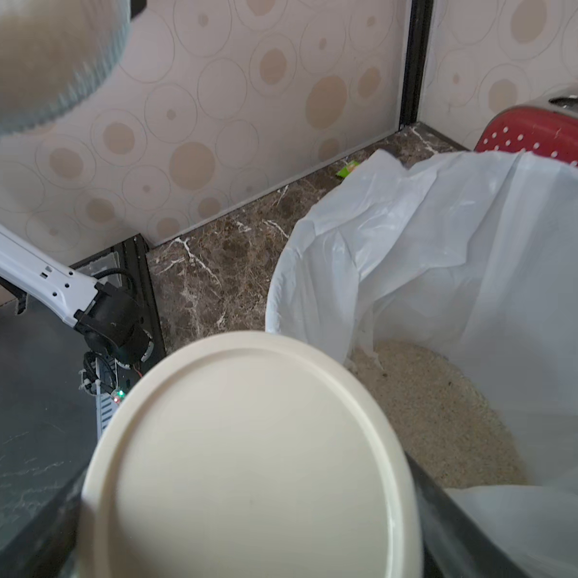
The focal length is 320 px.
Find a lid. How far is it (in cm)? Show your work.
Position in the image: (247, 474)
Opposite edges: (94, 454), (403, 454)
Size in pixels = 403 - 94 = 309 px
Physical size ≈ 7.5 cm
Distance = focal length * physical size / size in pixels = 320 * 7.5 / 309 = 7.8 cm
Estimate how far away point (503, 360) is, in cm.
34.4
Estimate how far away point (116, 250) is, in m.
0.77
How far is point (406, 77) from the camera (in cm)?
75.8
